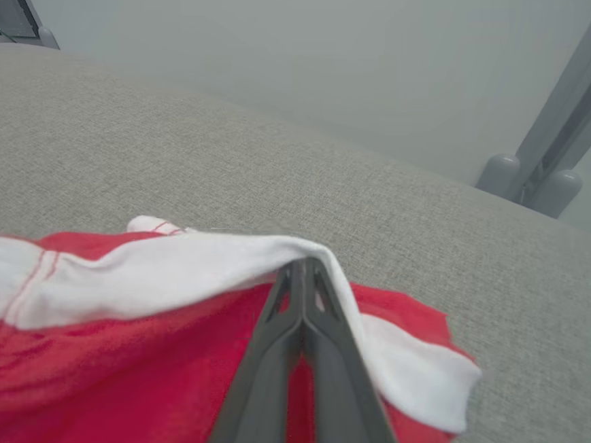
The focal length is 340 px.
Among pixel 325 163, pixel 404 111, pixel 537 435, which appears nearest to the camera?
pixel 537 435

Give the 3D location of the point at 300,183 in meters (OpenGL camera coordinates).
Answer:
(0.002, 0.022, -0.199)

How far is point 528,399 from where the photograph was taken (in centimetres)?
11.3

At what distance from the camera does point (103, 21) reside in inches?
24.85

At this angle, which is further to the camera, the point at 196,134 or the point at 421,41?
the point at 421,41

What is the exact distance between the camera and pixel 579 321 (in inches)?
5.46

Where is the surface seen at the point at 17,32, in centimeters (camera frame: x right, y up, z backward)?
(-95.5, 65.1, -114.9)

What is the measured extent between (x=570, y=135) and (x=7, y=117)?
1.779 feet

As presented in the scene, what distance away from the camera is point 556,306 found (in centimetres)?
14.4

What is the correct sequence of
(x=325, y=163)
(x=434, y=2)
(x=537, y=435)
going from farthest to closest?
(x=434, y=2), (x=325, y=163), (x=537, y=435)

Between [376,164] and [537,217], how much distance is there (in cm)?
10.2

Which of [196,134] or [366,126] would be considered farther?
[366,126]

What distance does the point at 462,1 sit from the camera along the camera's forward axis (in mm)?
351

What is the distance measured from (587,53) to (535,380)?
1.201 feet

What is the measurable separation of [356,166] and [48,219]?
0.583ft

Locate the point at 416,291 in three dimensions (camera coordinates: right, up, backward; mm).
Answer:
(53, -31, -145)

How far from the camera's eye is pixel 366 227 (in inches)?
6.83

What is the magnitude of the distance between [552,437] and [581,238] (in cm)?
12.6

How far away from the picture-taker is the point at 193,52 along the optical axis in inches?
22.46

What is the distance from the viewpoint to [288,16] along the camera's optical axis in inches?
17.83

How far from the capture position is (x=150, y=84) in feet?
0.988

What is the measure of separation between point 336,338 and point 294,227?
0.334 ft
